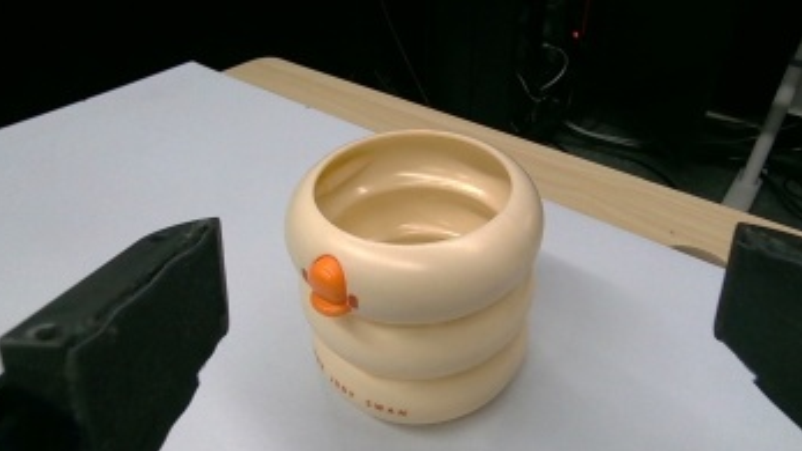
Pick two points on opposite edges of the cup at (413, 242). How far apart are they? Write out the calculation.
True size ≈ 12.6 cm
Edges: (413, 130), (413, 424)
Size in pixels = 424 - 130 = 294 px
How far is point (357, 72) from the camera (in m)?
1.390
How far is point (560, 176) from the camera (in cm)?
40.6
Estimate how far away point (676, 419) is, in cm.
21.4
